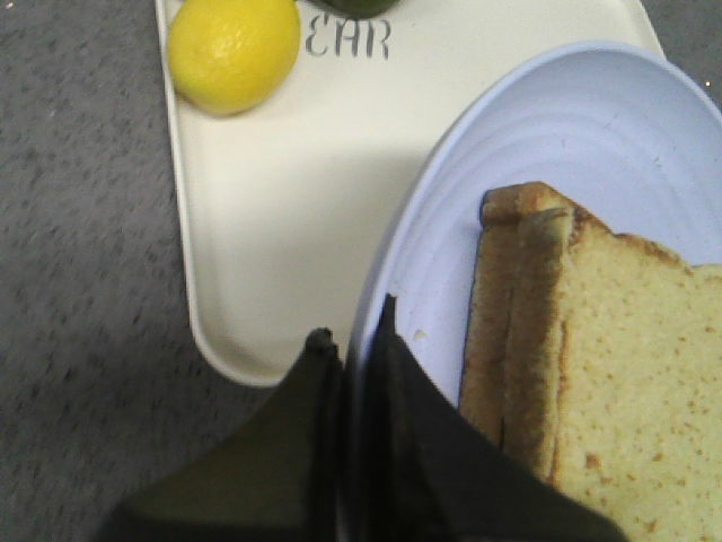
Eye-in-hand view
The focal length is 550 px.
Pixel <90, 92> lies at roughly 27.8 centimetres from the camera.
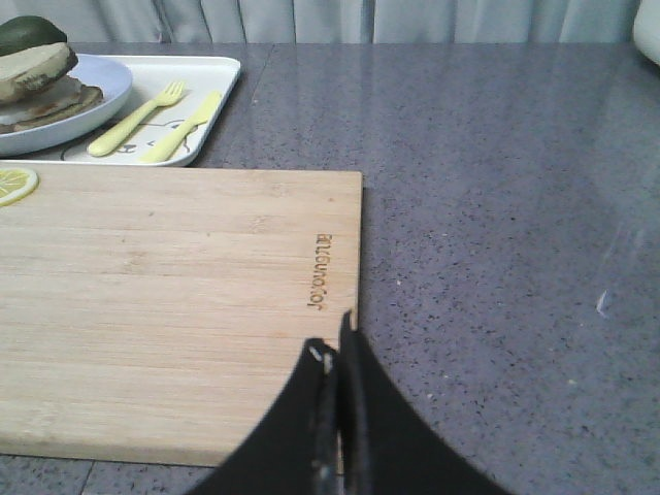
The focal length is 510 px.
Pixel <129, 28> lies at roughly 72.6 centimetres from the camera.
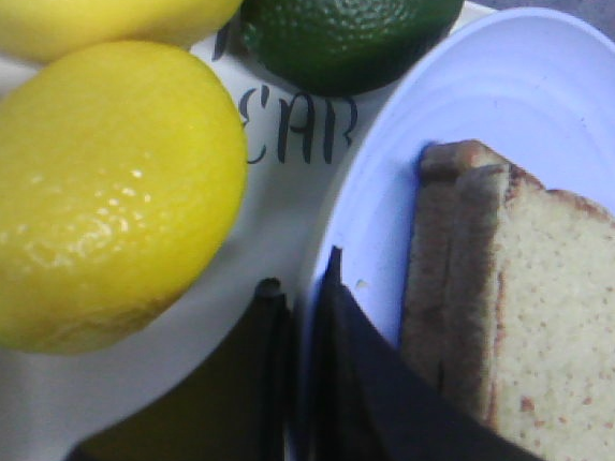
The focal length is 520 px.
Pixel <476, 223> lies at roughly 15.4 centimetres from the camera.
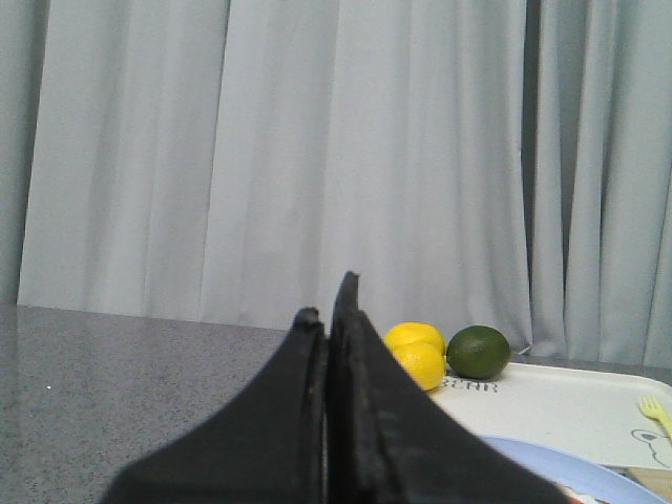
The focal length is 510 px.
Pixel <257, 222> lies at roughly 80.9 centimetres from the camera.
